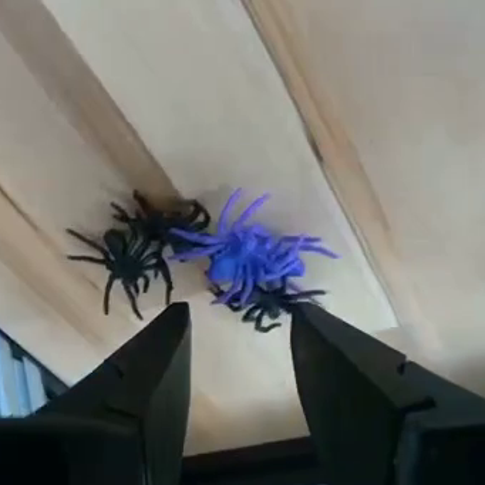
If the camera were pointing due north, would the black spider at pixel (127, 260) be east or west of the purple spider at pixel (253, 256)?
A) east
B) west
B
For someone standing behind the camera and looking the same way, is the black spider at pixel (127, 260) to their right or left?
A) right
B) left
B
